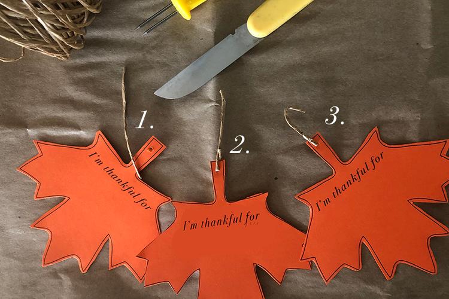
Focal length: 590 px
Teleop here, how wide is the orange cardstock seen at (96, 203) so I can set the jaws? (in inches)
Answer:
Somewhere near 4.3 in.
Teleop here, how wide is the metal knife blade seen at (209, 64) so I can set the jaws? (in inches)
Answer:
Somewhere near 0.6 in.
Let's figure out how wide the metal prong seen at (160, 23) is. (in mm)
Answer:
About 2 mm.
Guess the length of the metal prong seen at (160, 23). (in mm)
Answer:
About 26 mm.
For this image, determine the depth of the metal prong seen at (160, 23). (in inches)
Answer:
Its depth is about 15.0 in.
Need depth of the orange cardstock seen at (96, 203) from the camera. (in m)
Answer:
Maybe 0.378 m.
